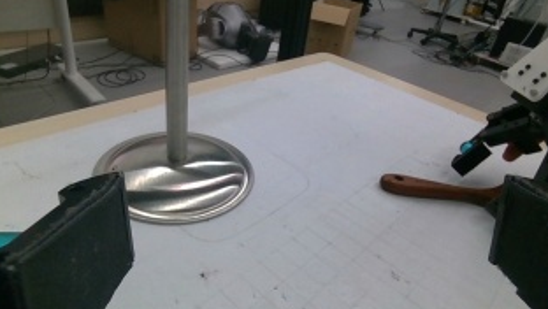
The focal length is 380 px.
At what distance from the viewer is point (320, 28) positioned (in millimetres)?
2715

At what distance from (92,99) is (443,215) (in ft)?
5.478

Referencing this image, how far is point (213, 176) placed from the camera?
1.200 feet

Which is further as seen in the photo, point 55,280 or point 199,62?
point 199,62

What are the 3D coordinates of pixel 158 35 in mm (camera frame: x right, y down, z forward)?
(-627, -644, 2095)

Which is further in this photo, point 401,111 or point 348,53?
point 348,53

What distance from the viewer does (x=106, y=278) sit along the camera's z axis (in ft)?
0.243

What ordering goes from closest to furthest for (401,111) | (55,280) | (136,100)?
(55,280) < (136,100) < (401,111)

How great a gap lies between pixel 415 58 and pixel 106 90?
242.5 centimetres

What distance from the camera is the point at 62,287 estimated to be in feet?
0.197

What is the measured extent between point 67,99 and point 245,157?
166.9cm

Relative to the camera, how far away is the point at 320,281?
0.280 metres

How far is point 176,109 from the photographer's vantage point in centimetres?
33.6

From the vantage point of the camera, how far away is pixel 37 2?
5.549ft

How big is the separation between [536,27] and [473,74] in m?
0.652

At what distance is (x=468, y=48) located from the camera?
340.9 cm

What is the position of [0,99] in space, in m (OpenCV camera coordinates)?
(-1.213, -0.245, 1.686)

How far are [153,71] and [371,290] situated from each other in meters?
2.101

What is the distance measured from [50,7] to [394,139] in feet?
5.960

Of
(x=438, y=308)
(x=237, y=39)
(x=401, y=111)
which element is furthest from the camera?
(x=237, y=39)

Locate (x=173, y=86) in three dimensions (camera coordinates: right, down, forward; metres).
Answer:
(-0.085, -0.057, 0.323)

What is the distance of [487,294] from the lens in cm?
29.1

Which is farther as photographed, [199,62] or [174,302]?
[199,62]
